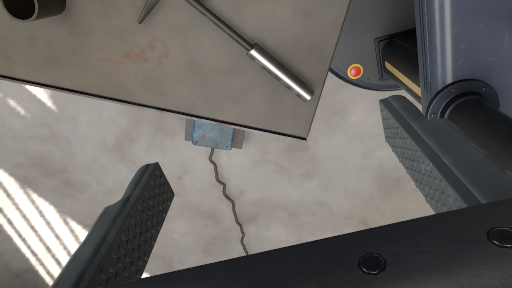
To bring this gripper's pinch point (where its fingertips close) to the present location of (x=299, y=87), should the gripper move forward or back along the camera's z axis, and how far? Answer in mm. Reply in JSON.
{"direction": "forward", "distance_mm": 372}

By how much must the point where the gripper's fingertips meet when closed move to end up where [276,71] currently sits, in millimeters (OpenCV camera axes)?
(25, -112, 361)

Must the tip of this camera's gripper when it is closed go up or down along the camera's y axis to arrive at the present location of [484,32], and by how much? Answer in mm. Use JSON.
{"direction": "up", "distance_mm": 134}

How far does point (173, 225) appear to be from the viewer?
1.711 metres

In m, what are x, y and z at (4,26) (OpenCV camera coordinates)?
(-0.381, -0.178, 0.521)

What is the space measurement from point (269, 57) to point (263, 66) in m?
0.016

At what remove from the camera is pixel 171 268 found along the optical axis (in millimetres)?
1848

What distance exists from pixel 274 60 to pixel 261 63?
0.066 ft

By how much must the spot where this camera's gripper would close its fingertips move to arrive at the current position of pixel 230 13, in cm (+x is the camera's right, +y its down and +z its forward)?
(-4.3, -19.4, 34.8)

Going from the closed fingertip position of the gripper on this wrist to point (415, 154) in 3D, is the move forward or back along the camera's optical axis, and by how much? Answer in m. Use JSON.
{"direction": "back", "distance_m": 0.049}

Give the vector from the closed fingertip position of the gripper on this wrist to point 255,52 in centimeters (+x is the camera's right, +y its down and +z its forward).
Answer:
(-0.6, -13.8, 34.9)

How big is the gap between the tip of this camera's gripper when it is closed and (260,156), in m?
1.363

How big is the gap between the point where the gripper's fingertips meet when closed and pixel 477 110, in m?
0.347

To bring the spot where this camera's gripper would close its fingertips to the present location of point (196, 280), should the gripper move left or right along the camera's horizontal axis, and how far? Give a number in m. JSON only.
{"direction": "left", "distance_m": 0.017}

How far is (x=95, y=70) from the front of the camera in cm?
54.8

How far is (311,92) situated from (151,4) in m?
0.266

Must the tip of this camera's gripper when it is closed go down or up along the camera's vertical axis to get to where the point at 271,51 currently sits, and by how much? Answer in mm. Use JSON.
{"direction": "up", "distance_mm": 145}

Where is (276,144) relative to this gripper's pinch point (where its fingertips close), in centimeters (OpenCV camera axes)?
(8.3, -0.1, 133.2)

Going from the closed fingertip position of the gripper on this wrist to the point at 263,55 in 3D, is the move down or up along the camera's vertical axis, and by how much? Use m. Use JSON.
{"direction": "up", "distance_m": 0.134}

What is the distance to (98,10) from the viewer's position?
0.507 meters
